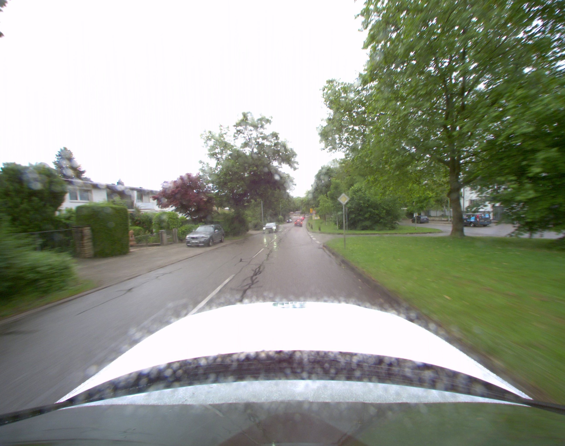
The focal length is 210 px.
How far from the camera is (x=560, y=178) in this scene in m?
7.56

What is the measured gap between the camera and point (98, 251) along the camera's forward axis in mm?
10209

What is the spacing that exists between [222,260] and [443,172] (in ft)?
60.8

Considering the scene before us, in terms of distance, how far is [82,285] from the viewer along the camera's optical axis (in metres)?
5.80

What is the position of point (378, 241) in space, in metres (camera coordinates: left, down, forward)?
(-5.46, 1.14, 12.61)

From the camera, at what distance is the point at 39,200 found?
10.5 m

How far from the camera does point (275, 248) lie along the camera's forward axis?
1204cm

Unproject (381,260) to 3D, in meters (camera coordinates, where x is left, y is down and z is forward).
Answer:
(-3.09, 1.23, 6.89)

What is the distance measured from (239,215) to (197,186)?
5529 millimetres

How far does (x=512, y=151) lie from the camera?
26.9 feet

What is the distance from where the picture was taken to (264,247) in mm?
12371

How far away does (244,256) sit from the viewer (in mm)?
9583

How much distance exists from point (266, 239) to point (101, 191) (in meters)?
18.1

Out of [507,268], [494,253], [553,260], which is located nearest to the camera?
[507,268]

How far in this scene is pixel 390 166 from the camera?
1008cm

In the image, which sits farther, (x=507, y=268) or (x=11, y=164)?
(x=11, y=164)

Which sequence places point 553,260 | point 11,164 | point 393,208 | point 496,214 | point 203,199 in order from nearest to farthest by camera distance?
1. point 553,260
2. point 496,214
3. point 11,164
4. point 203,199
5. point 393,208

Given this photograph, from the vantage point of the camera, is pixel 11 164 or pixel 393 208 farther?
pixel 393 208

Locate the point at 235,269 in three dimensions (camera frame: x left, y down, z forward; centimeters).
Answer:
(167, 154, 691)

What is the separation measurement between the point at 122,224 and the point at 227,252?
19.1 feet

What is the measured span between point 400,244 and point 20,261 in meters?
12.5

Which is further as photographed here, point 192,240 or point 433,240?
point 192,240

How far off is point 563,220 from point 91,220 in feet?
64.8
